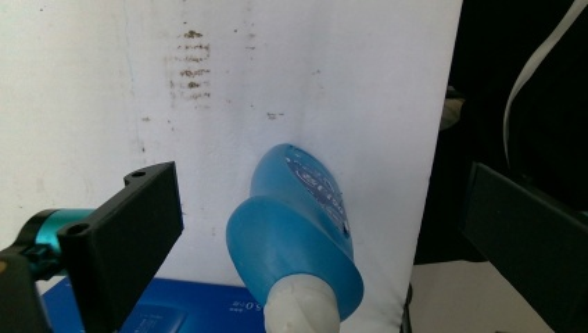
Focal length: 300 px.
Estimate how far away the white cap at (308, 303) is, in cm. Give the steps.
Physical size ≈ 3.1 cm
Edges: (266, 303), (336, 303)
Apparent size = 336 - 266 = 70 px
Depth = focal length * physical size / apparent size = 300 * 3.1 / 70 = 13.3 cm
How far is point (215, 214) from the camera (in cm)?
32.9
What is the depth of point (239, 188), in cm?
32.0
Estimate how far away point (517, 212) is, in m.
0.08
